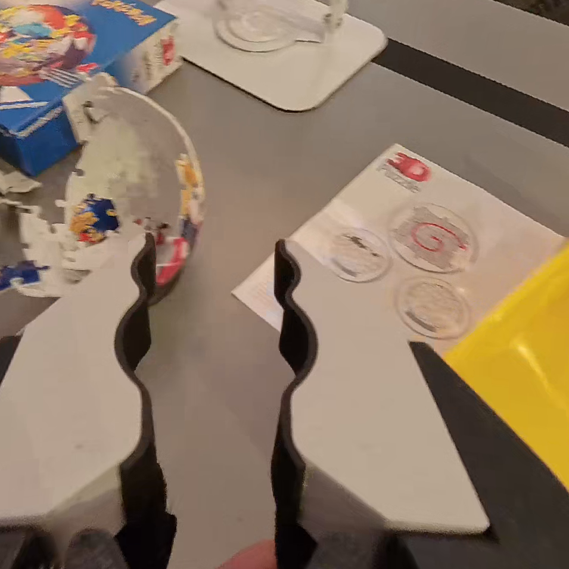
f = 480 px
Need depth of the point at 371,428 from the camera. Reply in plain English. Estimated at 7.8 cm.
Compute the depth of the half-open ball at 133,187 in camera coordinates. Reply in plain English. The depth is 34.2 cm.
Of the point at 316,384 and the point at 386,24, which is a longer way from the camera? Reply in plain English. The point at 386,24 is the farther one.
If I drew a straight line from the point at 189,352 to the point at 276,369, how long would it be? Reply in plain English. Somewhere around 5.7 cm.
